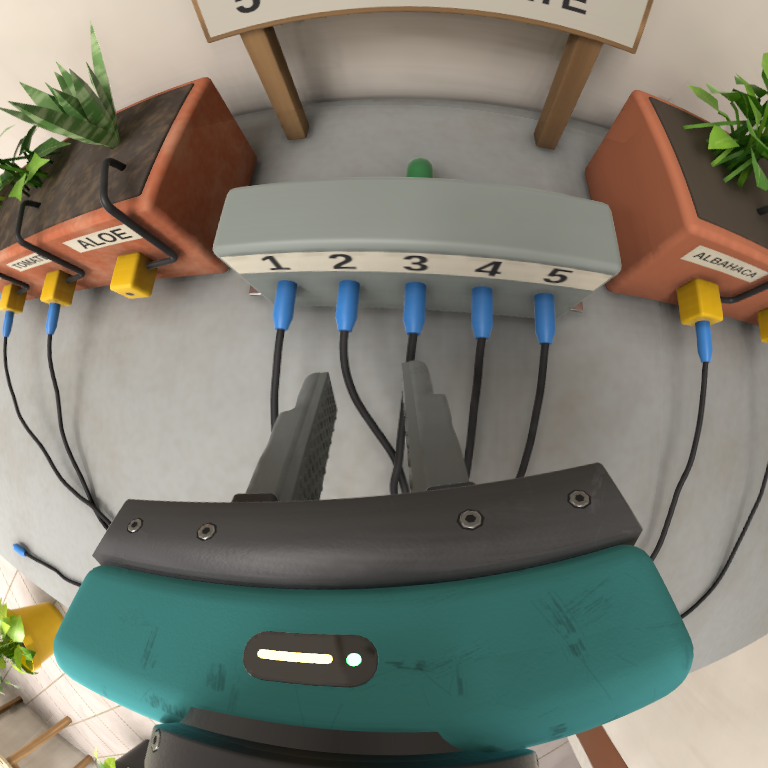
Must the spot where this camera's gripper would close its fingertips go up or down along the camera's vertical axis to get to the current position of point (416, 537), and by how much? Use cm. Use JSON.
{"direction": "down", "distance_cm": 2.4}

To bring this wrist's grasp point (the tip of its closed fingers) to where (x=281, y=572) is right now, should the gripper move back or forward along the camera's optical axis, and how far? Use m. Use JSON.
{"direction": "back", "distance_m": 0.101}

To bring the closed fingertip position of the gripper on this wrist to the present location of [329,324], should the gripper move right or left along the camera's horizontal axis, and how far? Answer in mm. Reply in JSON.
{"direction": "left", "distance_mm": 34}

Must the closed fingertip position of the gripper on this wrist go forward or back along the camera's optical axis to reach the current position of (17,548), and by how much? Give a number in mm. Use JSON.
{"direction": "forward", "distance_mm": 102}

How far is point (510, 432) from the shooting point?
0.241 m

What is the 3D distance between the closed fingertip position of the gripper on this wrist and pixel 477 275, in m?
0.088

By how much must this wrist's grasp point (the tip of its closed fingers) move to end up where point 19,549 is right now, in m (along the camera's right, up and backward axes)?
(-0.479, -0.219, -0.102)

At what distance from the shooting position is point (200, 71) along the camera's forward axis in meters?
0.226

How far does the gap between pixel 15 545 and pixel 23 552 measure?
0.082 feet

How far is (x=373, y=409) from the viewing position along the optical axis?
0.822 ft

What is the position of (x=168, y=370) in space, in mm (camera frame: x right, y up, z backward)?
(-185, 12, -267)

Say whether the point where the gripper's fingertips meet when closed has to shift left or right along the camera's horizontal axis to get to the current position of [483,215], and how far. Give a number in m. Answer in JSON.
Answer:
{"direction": "right", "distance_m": 0.055}

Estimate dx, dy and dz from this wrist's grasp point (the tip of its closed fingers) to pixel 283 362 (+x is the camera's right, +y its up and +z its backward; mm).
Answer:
(-69, 17, -107)

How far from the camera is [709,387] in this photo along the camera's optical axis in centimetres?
22.8

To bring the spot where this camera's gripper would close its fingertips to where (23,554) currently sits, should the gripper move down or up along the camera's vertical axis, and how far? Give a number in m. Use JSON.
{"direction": "down", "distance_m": 0.224}

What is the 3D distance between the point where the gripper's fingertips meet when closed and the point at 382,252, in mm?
66

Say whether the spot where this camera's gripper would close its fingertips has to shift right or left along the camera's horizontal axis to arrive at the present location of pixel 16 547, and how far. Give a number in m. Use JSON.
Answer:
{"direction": "left", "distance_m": 0.489}

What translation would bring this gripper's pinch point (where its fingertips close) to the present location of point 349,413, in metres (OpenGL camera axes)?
(-0.018, -0.020, -0.099)
